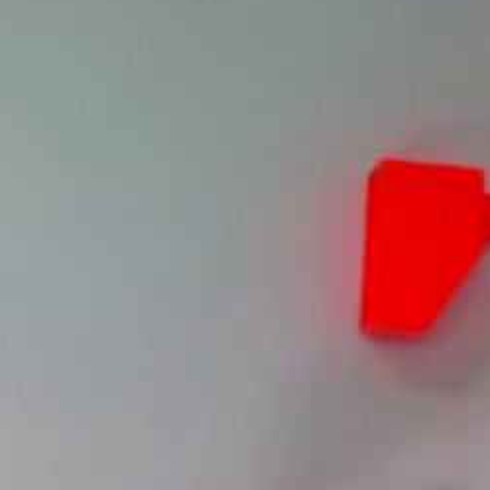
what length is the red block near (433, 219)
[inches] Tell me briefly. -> around 1.2 in
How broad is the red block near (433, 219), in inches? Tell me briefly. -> Just about 0.8 in.
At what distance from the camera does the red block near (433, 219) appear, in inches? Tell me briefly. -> The depth is 8.5 in.
